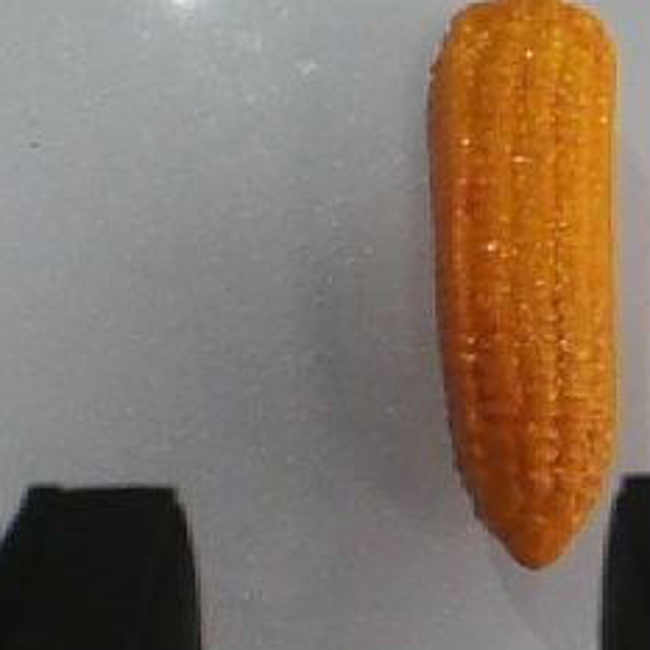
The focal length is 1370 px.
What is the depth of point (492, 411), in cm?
30.1
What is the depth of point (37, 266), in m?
0.361
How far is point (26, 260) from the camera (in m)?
0.362
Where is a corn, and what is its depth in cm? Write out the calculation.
Pixel: (523, 73)
Opposite edges: (436, 277), (612, 277)
Span in the image = 612 - 436 = 176 px
True span: about 4.0 cm
Distance = focal length * true span / span in the image = 1370 * 4.0 / 176 = 31.1 cm
